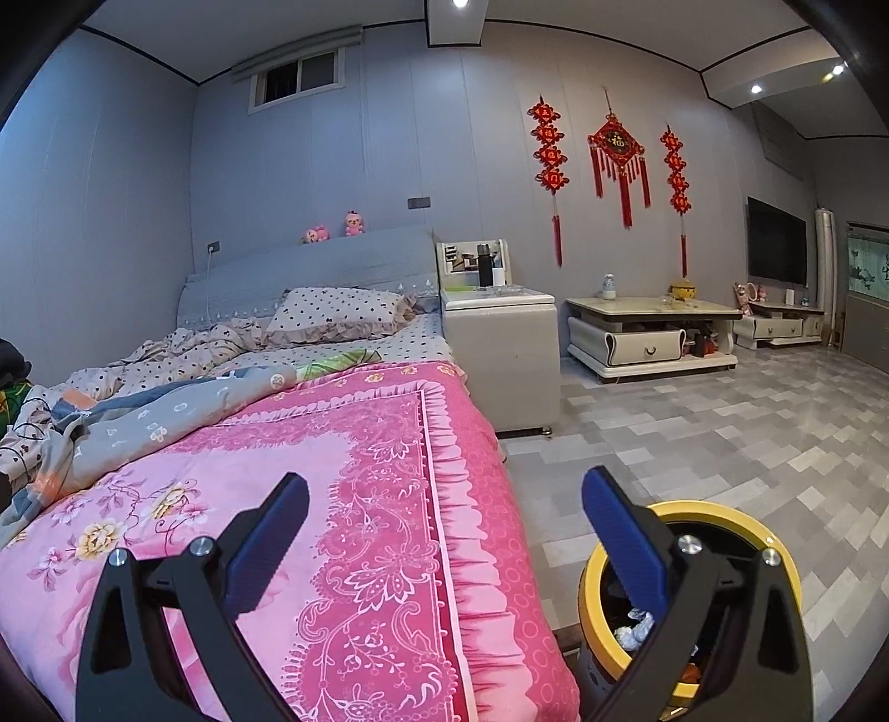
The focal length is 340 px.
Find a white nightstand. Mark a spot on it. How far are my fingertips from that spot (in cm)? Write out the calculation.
Where the fingertips would meet: at (447, 473), depth ≈ 12.9 cm
White nightstand: at (504, 339), depth ≈ 132.2 cm
Forward = object depth − fingertip depth = 132.2 − 12.9 = 119.3 cm
Right of the fingertips ≈ 23.6 cm
Down from the fingertips ≈ -19.1 cm
Distance = √(forward² + right² + down²) = √(119.3² + 23.6² + (-19.1)²) = 123.1 cm
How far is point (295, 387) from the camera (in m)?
0.878
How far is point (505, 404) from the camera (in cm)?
140.9
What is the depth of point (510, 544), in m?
0.302
